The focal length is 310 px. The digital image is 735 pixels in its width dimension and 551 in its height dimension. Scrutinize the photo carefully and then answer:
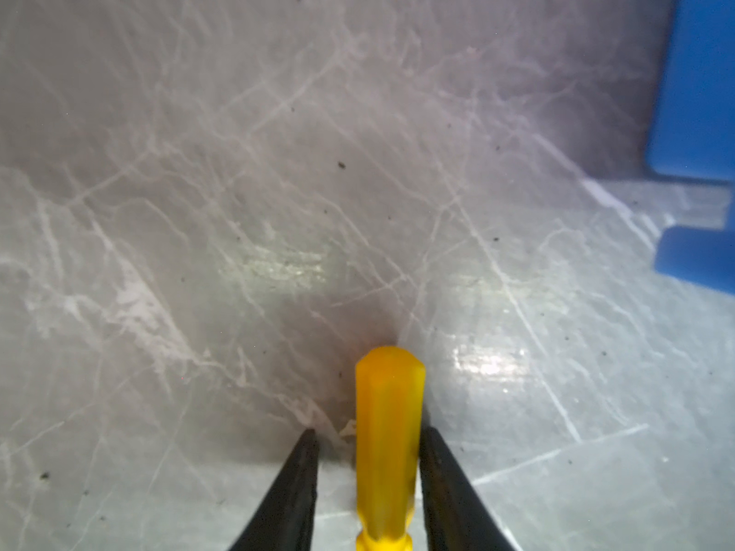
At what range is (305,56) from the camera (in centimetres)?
7.1

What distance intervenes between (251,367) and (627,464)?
0.12 m

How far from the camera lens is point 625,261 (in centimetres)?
8.2

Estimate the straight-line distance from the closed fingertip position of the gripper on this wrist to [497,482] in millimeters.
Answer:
44

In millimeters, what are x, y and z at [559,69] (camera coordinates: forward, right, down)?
(70, 45, -45)

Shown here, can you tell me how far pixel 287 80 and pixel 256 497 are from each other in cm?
11.7

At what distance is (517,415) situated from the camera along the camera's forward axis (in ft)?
0.31

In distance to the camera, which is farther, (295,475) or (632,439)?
(632,439)

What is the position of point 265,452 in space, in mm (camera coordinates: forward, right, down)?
(99, -32, 52)

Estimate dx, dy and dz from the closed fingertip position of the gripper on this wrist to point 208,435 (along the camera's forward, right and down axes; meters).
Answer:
(0.003, -0.051, -0.003)

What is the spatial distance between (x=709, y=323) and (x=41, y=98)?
0.601 feet

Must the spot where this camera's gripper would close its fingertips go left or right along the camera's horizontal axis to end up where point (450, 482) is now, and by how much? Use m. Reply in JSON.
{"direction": "right", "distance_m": 0.018}

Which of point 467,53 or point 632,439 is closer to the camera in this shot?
point 467,53

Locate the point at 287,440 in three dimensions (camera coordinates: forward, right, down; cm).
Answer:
(9.8, -2.5, 4.8)

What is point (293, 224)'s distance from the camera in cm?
8.1

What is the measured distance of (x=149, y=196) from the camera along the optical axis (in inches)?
3.13

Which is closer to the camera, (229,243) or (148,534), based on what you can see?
(229,243)

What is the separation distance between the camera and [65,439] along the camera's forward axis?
0.10m

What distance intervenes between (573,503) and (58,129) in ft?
0.59

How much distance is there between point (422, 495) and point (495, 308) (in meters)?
0.06

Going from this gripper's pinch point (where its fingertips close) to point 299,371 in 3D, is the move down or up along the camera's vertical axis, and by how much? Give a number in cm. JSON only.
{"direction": "up", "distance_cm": 2.3}

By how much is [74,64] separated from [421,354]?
109 millimetres

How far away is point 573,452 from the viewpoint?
98 mm

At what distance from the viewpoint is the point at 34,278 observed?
0.281ft

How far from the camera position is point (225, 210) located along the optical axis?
0.08 meters
